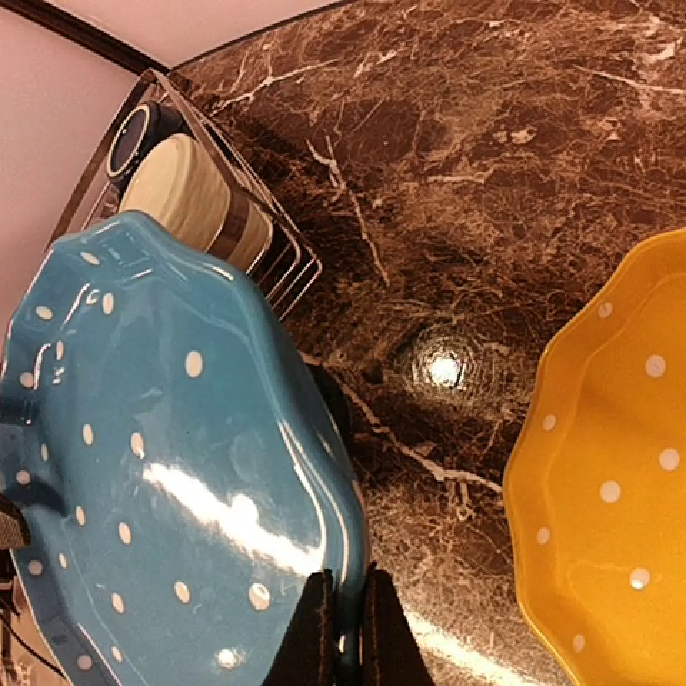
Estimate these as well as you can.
> How far forward, along the gripper's axis, is the mustard-yellow plate at pixel (660, 482) from the tips of the jaws?
5.0 centimeters
> How far are you from the dish rack at pixel (285, 270)? Measure from the fingertips.
24.7 centimeters
> Operator check: the mustard-yellow plate at pixel (660, 482) left or right of TCP?
Right
